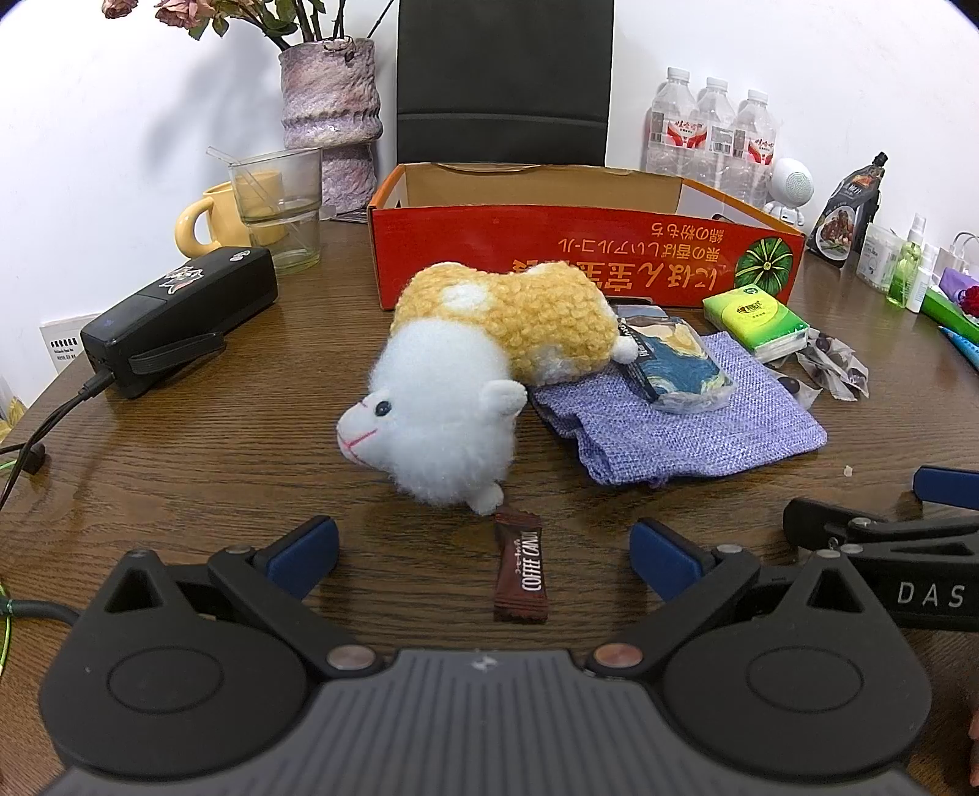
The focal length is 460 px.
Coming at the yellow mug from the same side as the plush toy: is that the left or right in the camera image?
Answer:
right
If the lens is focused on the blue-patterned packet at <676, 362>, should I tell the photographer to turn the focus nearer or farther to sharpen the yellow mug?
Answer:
farther
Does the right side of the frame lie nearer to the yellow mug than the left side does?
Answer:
no
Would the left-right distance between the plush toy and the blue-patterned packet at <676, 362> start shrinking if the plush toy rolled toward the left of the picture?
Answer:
no
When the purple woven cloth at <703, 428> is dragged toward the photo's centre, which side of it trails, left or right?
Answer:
right
